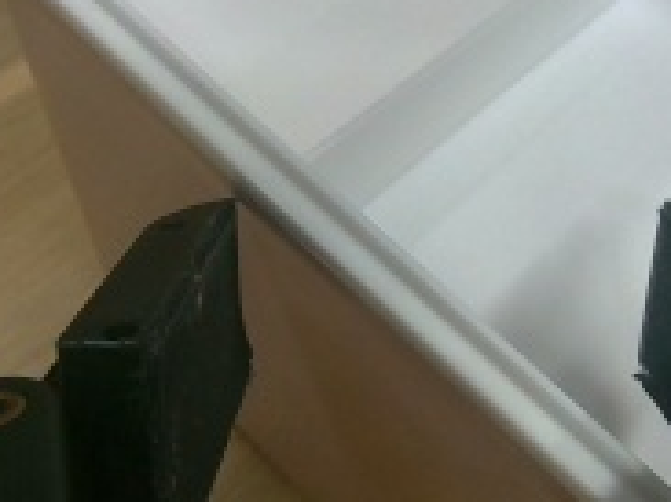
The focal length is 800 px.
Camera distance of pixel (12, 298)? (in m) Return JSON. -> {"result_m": 0.219}
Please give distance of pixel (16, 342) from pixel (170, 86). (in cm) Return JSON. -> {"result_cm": 14.2}
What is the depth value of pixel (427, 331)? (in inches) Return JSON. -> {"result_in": 3.2}
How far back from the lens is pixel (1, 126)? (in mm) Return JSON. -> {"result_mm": 247}
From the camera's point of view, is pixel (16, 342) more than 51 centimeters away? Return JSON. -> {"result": false}
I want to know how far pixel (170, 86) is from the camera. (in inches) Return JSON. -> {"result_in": 3.7}
